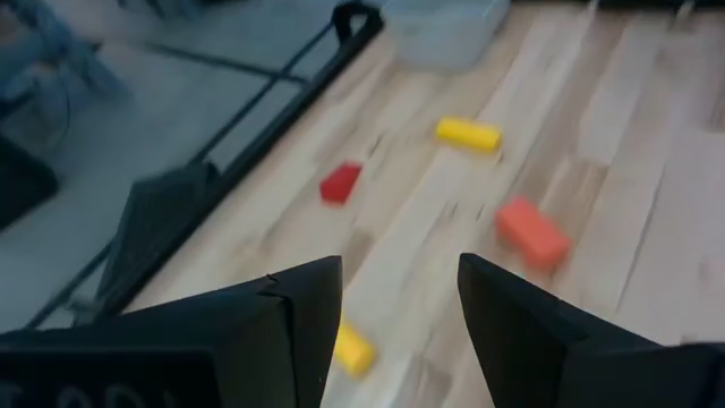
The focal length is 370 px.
The orange block at (527, 228) is roughly 1.4 inches across.
The true length of the orange block at (527, 228), not its pixel size, is 2.6 inches.
